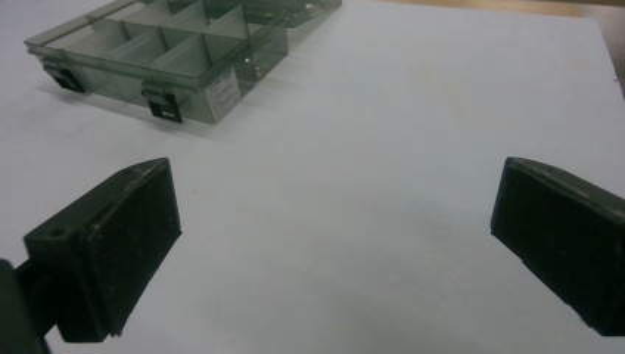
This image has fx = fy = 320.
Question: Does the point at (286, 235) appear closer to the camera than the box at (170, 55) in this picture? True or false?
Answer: true

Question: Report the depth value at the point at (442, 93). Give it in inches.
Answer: 10.0 in

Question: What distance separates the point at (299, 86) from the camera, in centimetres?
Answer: 27.8 cm

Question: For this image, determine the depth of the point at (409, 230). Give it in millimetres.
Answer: 171 mm

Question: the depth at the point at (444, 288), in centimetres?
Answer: 14.8 cm

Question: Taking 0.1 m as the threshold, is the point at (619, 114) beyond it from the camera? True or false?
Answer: true

